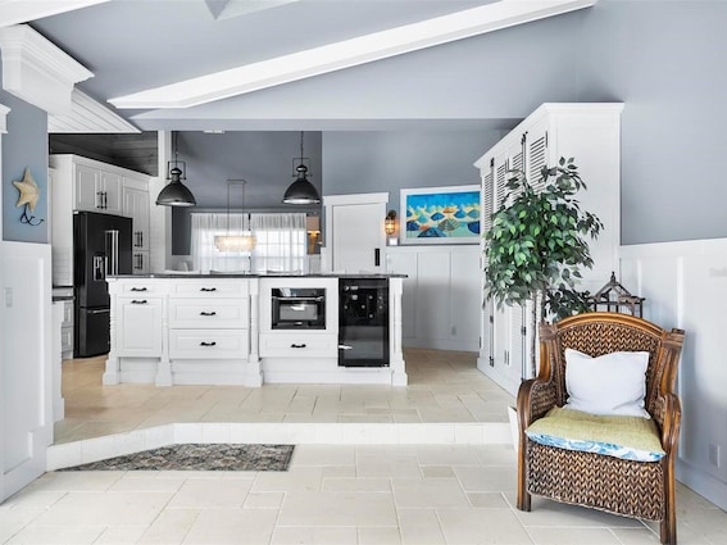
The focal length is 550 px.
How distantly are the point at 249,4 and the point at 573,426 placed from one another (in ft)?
9.04

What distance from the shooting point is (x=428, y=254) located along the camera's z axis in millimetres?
6973

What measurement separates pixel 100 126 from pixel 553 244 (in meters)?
3.47

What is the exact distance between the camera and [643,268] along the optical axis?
3.33 metres

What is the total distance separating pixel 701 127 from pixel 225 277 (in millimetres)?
3606

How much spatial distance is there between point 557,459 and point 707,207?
160 centimetres

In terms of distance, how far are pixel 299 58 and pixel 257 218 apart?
7.29m

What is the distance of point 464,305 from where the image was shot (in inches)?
269

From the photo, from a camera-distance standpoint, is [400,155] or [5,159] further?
[400,155]

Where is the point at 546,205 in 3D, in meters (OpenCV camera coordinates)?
(1.08, -0.39, 3.30)

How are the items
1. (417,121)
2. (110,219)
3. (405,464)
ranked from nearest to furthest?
(405,464) < (417,121) < (110,219)

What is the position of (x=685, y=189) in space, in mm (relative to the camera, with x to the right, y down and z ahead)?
(1808, -469, 3180)

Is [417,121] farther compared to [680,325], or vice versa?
[417,121]

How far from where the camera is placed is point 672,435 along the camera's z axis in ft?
7.66

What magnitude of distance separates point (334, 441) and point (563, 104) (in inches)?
105

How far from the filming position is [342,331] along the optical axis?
15.9 feet

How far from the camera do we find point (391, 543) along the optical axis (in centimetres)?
232

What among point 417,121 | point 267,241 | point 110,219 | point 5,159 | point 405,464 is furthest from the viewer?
point 267,241

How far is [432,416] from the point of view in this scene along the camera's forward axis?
383 cm

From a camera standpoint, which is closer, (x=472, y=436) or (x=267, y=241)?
(x=472, y=436)

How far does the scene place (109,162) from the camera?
24.0 ft

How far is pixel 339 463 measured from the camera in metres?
3.27

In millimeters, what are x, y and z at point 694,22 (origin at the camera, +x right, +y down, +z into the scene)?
(1813, -1371, 3104)
